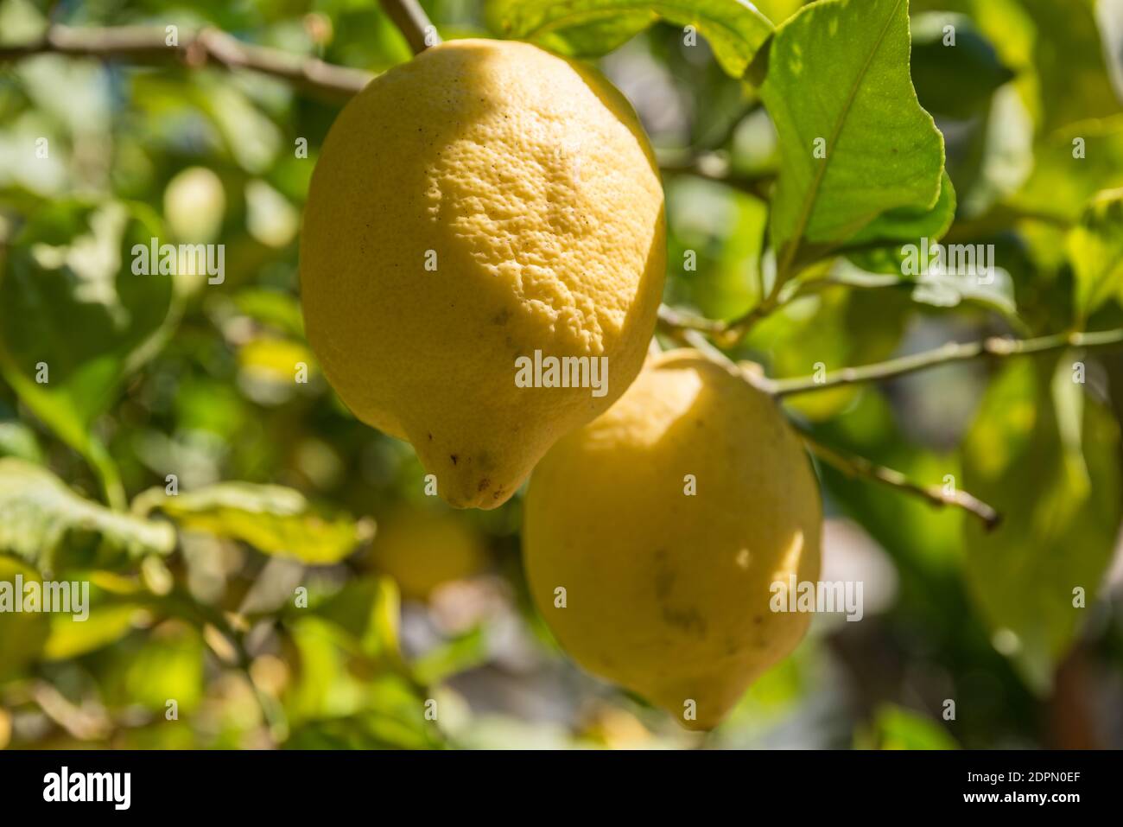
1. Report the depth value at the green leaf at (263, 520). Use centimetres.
41.5 centimetres
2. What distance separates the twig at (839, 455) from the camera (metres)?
0.416 metres
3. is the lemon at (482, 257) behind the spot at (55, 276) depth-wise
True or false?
false
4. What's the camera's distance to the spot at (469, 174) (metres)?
0.330 metres
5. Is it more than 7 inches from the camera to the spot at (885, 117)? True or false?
true
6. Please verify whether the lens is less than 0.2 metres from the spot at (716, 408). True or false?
false
